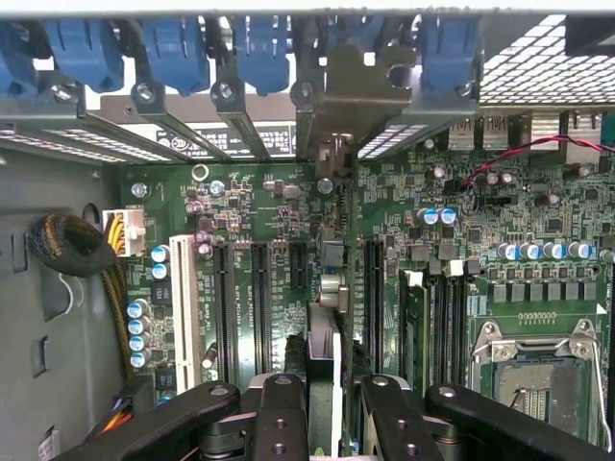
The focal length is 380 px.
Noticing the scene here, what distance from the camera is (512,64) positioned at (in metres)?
0.12

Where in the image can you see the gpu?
[325,355]

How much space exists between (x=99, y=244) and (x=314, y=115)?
0.389 ft

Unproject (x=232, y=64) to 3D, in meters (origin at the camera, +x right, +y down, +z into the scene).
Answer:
(-0.018, -0.042, 0.092)

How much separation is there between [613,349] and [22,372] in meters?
0.30

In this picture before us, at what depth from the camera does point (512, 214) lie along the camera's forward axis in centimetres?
21.0

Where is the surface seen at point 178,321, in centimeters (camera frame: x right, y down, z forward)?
(-6.7, 4.5, 19.8)

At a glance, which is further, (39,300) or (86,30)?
(39,300)

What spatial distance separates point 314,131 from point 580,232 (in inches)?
7.10

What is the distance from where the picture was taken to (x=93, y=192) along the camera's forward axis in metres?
0.19

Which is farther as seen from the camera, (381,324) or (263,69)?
(381,324)

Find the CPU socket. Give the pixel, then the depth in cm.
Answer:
[538, 371], 21.5 cm

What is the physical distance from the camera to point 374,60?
0.297 feet

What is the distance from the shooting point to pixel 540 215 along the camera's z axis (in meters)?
0.21

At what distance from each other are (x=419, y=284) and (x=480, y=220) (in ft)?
0.18

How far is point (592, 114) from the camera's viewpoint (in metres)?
0.18

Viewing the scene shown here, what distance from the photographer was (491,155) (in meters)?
0.20

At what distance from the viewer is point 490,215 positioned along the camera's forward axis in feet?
0.69
